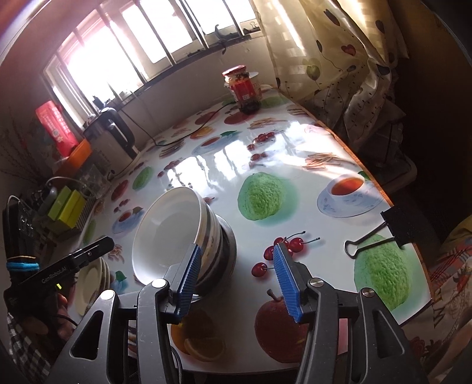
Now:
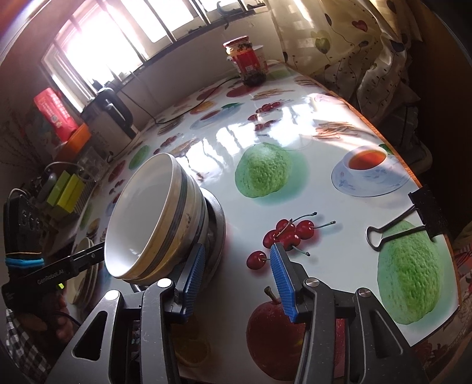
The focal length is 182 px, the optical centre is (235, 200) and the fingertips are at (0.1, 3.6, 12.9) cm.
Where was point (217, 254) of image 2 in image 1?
[231, 266]
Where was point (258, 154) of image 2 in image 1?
[256, 183]
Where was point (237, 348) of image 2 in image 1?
[248, 343]
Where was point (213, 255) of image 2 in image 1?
[228, 266]
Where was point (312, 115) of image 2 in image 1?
[302, 146]
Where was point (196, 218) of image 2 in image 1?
[216, 239]
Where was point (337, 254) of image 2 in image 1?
[322, 262]
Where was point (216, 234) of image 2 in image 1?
[229, 250]
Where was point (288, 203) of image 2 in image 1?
[282, 225]
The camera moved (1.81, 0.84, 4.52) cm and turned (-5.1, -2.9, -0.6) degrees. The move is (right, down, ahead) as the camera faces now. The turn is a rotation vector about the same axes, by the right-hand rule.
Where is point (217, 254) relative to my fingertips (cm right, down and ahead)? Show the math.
Match in image 1: (231, 266)
Lens distortion: small
Corrected for the turn = (231, 266) rotated by (5.1, 2.9, 0.6) degrees = (240, 248)
Parallax in x = 240 - 217 = 23 px
Pixels from centre = 240 - 235 = 5 px
Depth = (focal length * move right - pixels from centre * move ahead) / parallax = (182 * 1.81 - 5 * 4.52) / 23 = (329.42 - 22.6) / 23 = 306.82 / 23 = 13.3 cm
Right of the camera ≈ -1.4 cm
Down from the camera ≈ 4.1 cm
From the fingertips = (right, down, depth) - fingertips = (-1.4, 4.1, 13.3) - (0.1, 3.6, 12.9) = (-1.5, 0.5, 0.4) cm
Between the fingers? yes
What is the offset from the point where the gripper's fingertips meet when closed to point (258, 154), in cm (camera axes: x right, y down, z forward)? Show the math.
Match in image 1: (256, 183)
Lens distortion: small
Corrected for the turn = (256, 183) rotated by (5.1, 2.9, 0.6) degrees = (266, 167)
Parallax in y = 167 - 154 = 13 px
Pixels from centre = 167 - 200 = -33 px
Depth = (focal length * move down - pixels from centre * move ahead) / parallax = (182 * 0.84 - (-33) * 4.52) / 13 = (152.88 - (-149.16)) / 13 = 302.04 / 13 = 23.2 cm
Right of the camera = (x - centre x) * depth / focal length = (258 - 235) * 23.2 / 182 = 2.9 cm
Down from the camera = (y - centre y) * depth / focal length = (154 - 200) * 23.2 / 182 = -5.9 cm
From the fingertips = (right, down, depth) - fingertips = (2.9, -5.9, 23.2) - (0.1, 3.6, 12.9) = (2.8, -9.5, 10.3) cm
Between the fingers? no
